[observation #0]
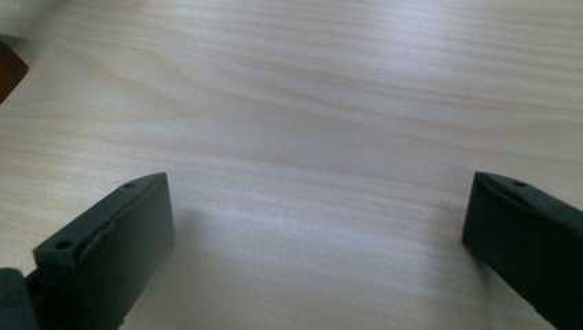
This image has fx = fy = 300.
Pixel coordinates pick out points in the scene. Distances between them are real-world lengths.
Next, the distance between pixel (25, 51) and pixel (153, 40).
0.059 meters.

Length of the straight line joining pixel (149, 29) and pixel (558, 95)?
0.182 meters.

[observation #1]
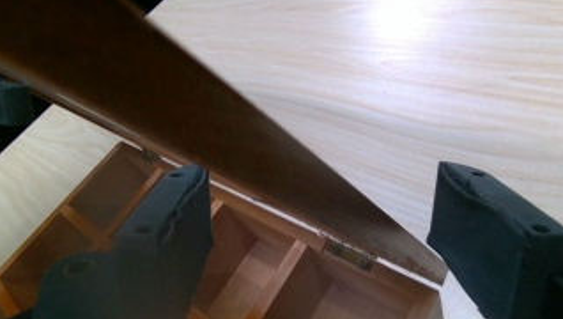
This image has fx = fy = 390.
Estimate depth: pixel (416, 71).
0.306 meters.

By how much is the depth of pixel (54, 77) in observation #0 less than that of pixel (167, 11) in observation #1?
0.437 meters.

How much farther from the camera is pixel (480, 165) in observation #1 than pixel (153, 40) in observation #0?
0.101 meters.

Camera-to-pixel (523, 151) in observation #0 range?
0.114 meters.

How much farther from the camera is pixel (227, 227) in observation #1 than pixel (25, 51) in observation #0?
0.106 meters.

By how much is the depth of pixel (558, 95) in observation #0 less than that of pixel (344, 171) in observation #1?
0.153 meters.

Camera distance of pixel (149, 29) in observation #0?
0.140 meters.

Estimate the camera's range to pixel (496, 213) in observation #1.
0.075 meters.

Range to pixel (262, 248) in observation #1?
0.256 meters.

